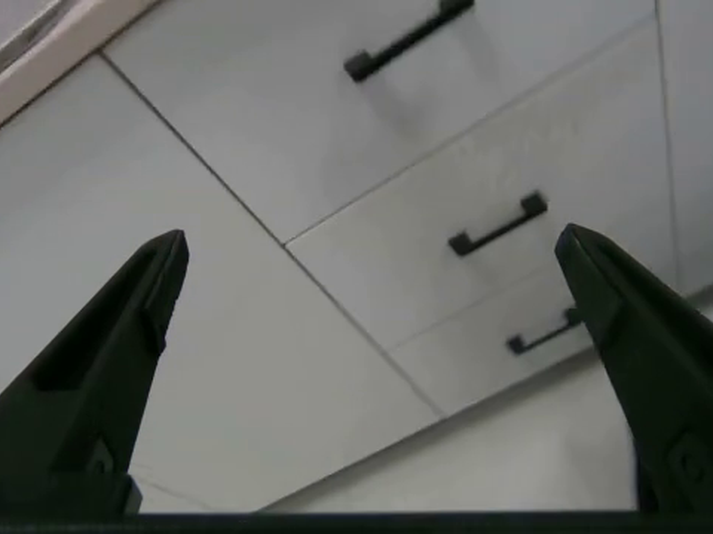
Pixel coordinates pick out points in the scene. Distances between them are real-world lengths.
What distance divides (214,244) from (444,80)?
0.236m

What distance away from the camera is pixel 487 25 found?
366mm

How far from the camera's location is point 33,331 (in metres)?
0.451

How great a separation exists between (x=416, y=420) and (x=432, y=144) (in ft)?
1.325

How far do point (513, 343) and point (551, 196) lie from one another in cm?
20.7

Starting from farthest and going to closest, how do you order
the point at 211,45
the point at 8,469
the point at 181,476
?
the point at 181,476, the point at 211,45, the point at 8,469

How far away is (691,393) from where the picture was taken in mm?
83

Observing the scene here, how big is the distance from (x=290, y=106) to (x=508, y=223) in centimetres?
24.3

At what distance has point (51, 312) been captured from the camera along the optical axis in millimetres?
442

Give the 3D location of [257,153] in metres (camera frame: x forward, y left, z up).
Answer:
(0.390, 0.078, 0.090)

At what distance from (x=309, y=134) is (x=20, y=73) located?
197 millimetres

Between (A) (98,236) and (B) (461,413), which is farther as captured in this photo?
(B) (461,413)

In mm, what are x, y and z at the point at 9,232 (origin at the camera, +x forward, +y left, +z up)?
(385, 278, 28)

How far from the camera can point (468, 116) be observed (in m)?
0.408

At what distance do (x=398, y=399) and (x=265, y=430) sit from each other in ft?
0.577

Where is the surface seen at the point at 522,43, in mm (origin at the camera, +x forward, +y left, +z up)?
(380, -127, 171)

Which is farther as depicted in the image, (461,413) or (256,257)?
(461,413)

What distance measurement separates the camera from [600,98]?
0.424 metres

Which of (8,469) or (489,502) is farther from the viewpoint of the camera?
(489,502)

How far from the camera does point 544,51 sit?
388mm

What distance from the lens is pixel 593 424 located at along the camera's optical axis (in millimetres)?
722

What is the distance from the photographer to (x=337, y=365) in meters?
0.568

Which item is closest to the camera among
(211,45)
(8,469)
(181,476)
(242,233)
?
(8,469)
